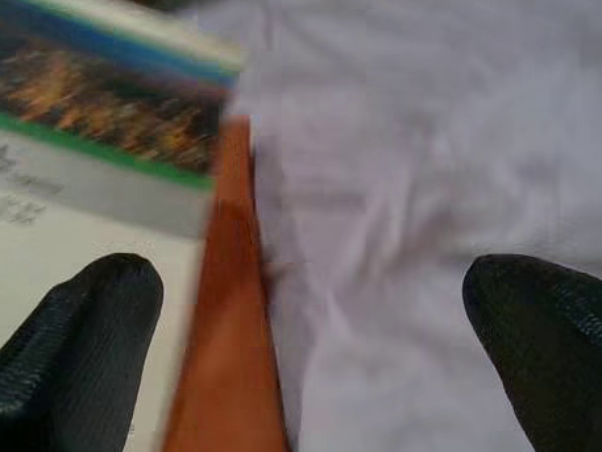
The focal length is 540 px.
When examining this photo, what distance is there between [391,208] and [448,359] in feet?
0.303

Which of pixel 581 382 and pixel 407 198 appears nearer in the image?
pixel 581 382

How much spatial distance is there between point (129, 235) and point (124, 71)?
0.302 ft

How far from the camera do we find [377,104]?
1.788ft

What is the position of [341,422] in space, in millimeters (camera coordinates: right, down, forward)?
(19, 93, 253)

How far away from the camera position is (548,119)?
0.304 meters

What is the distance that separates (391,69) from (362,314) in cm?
36.1

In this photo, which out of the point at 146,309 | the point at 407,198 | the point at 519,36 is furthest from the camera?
the point at 519,36

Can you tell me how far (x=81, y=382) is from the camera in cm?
6.5

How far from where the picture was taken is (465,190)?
31.4 centimetres

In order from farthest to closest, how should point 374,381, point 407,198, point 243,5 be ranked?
point 243,5
point 407,198
point 374,381

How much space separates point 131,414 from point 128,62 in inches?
9.84

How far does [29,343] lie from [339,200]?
0.414m

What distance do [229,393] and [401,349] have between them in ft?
0.345

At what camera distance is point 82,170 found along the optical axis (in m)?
0.269

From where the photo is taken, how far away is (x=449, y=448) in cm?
22.9

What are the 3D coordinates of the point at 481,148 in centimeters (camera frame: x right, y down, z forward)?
(10.6, -4.6, 32.0)

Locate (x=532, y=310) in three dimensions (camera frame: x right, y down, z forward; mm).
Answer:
(35, 13, 81)

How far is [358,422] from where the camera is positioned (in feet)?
0.819

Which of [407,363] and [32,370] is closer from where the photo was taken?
[32,370]

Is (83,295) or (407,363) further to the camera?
(407,363)

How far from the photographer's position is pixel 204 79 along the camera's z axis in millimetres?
305

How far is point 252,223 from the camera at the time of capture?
1.566 ft
